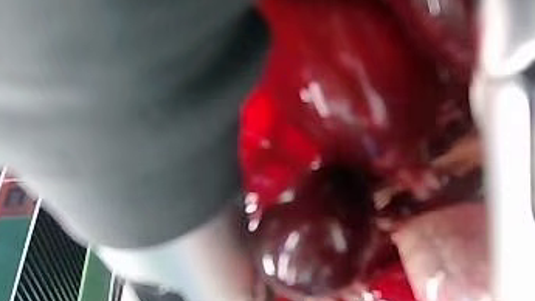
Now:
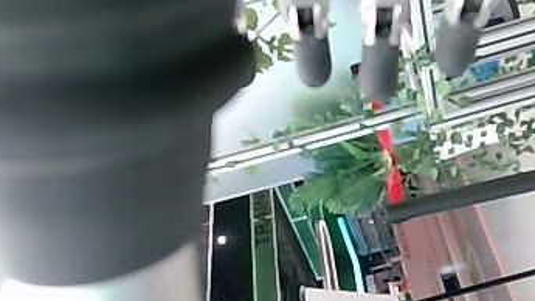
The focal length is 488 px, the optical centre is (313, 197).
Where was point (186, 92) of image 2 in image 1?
on the gripper
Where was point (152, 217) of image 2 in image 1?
on the gripper
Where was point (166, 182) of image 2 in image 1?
on the gripper
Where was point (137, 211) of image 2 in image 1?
on the gripper
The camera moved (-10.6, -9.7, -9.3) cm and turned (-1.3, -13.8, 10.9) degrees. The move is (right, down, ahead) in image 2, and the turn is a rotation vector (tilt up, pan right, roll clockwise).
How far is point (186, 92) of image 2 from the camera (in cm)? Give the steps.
Same point in image 1: it moves with the camera, so can't triangulate
Depth by eye ≈ 6.0 cm
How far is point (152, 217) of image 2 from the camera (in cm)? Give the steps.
Same point in image 1: it moves with the camera, so can't triangulate
Depth by eye ≈ 6.7 cm
